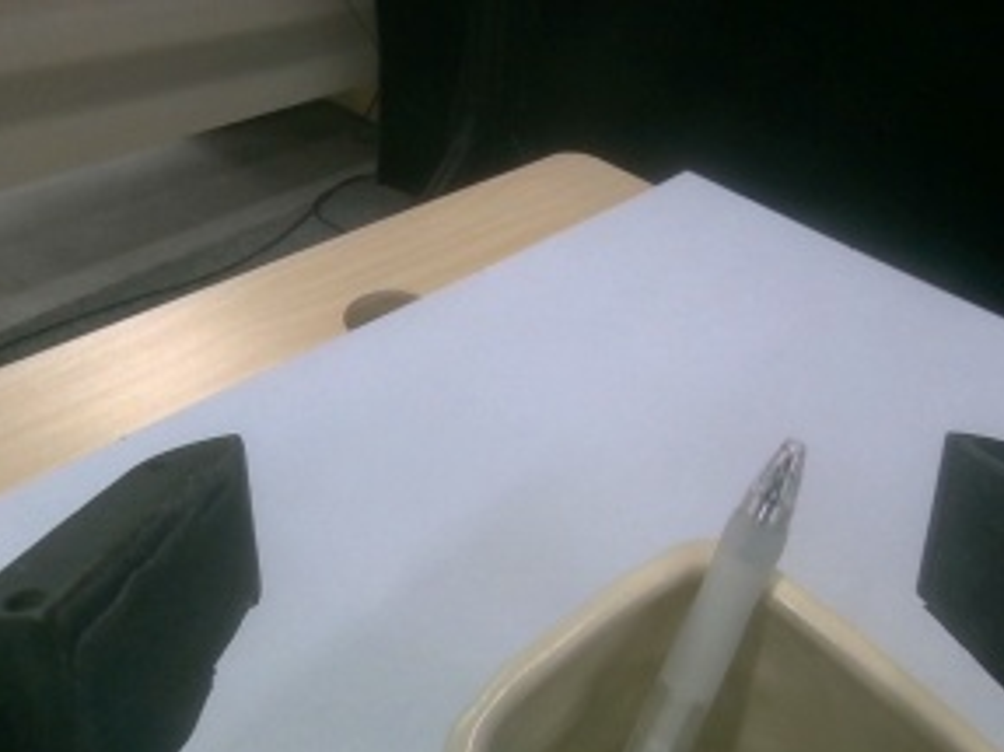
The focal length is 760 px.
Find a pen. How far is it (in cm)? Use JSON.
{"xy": [753, 536], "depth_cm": 14.3}
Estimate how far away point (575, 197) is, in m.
0.53
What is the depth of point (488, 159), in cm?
143.5
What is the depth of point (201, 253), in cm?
156.9
